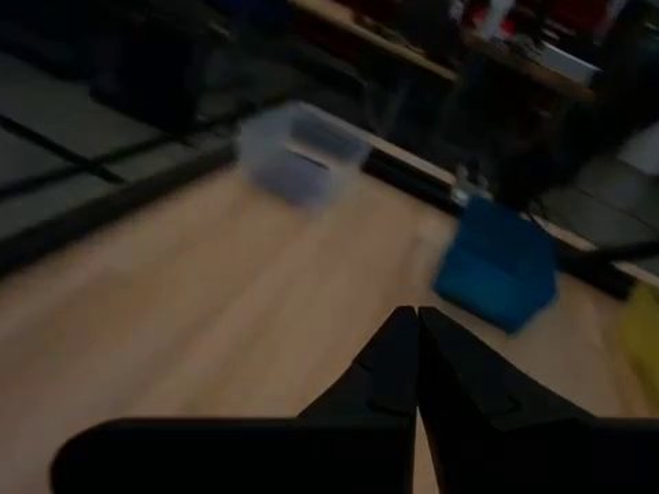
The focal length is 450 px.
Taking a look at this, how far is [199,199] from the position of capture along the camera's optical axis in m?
0.494

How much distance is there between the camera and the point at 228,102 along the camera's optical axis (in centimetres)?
285.1

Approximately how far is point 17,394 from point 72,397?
0.088 ft

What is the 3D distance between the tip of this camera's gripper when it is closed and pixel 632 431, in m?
0.076

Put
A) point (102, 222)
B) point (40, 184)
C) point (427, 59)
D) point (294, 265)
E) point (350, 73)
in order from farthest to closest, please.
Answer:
point (350, 73) > point (427, 59) > point (40, 184) > point (294, 265) > point (102, 222)

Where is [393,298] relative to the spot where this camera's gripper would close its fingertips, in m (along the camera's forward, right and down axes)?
(0.354, 0.046, 0.034)

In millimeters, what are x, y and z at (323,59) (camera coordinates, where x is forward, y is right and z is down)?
(3635, -44, -1520)

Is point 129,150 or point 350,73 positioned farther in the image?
point 350,73

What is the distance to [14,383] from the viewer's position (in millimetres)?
276

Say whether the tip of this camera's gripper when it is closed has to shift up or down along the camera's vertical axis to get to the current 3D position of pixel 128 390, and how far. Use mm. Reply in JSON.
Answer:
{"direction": "down", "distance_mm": 71}

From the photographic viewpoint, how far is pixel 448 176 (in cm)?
79.3

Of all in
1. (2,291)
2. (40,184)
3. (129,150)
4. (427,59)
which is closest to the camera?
(2,291)

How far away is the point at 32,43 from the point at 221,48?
121.0cm

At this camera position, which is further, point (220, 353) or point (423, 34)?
point (423, 34)

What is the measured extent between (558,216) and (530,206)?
2.987 m

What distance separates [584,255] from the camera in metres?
0.648

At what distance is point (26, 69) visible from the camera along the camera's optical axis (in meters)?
2.426

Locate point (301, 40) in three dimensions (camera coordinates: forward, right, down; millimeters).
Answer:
(3633, -220, -1668)

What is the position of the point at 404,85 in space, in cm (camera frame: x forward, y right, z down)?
(276.6, 47.3, -101.4)

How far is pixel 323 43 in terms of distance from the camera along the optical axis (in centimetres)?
342.2

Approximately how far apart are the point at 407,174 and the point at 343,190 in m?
0.140

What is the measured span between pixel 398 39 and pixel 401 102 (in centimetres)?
37.2

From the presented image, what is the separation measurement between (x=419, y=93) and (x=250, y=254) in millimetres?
2660

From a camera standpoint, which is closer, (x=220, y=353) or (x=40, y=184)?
(x=220, y=353)

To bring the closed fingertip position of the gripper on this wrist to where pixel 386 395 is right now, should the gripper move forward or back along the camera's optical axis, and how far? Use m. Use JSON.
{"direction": "back", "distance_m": 0.045}

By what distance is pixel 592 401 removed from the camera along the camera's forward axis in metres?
0.428

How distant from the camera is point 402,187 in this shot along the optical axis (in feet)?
2.283
